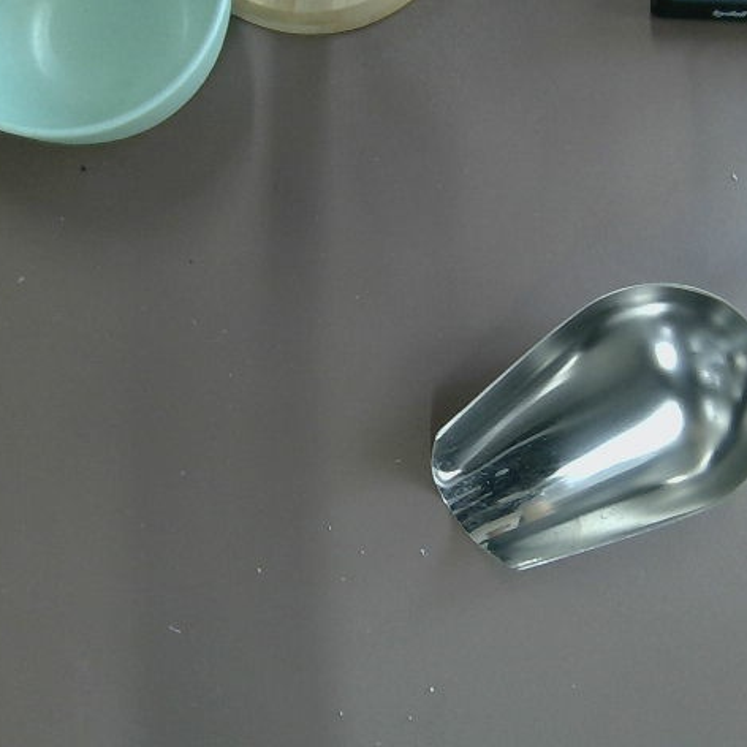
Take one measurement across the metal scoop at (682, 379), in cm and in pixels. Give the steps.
True span ≈ 9.1 cm
Opposite edges: (649, 286), (724, 494)
Span in the image = √((724 − 649)² + (494 − 286)²) = 221 px
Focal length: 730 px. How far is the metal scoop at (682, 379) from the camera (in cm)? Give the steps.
Depth = focal length × true span ÷ span in the image = 730 × 9.1 ÷ 221 = 30.1 cm
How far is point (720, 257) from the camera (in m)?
0.34
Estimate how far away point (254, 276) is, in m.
0.34
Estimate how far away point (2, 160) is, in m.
0.34
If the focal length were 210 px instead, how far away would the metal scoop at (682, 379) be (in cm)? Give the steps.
Depth = focal length × true span ÷ span in the image = 210 × 9.1 ÷ 221 = 8.6 cm
